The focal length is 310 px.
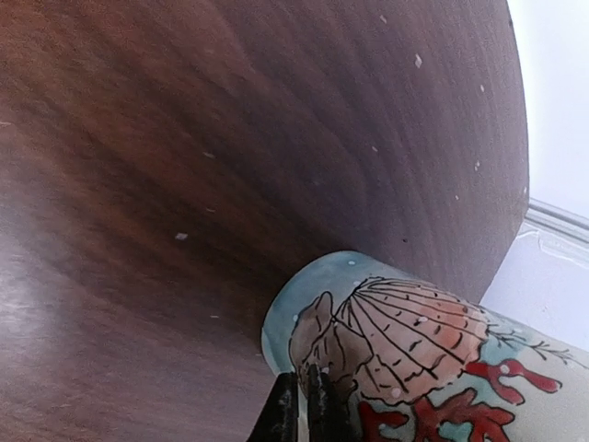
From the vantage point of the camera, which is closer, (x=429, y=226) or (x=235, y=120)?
(x=235, y=120)

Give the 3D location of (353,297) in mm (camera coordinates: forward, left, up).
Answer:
(101, -18, -26)

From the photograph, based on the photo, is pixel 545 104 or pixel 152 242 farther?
pixel 545 104

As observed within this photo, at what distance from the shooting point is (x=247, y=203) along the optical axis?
0.109 metres

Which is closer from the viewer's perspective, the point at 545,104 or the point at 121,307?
the point at 121,307

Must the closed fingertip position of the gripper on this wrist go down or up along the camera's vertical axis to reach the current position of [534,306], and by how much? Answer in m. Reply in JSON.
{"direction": "down", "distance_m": 0.069}

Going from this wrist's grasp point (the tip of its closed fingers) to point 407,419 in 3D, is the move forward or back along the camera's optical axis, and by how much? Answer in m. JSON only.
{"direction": "back", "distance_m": 0.032}

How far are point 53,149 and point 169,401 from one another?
0.372 ft

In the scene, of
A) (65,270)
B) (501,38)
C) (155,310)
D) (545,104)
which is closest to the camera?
(65,270)

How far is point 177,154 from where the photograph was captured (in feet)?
0.291

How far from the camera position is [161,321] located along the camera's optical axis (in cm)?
10.3

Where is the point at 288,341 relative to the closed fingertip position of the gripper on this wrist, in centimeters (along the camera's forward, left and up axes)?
(2.1, 0.6, 0.8)

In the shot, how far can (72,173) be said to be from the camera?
2.81 inches

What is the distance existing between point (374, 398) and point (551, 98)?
0.364 meters

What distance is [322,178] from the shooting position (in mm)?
125

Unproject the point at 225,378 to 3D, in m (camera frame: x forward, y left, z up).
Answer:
(0.131, 0.035, -0.074)

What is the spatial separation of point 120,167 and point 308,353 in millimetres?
84

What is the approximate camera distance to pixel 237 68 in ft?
0.295

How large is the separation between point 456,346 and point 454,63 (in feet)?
0.528

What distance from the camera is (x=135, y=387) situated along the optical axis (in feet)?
0.341

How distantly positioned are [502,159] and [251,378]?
270 millimetres

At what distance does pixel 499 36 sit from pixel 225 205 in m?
0.243

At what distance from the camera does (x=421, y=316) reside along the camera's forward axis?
82mm

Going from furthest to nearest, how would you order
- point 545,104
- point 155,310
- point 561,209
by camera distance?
point 561,209 → point 545,104 → point 155,310

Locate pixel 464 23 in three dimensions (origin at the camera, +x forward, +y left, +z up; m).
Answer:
(0.150, -0.104, 0.123)

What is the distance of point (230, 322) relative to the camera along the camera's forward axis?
12.2 centimetres

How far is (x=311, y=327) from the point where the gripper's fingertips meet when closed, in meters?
0.021
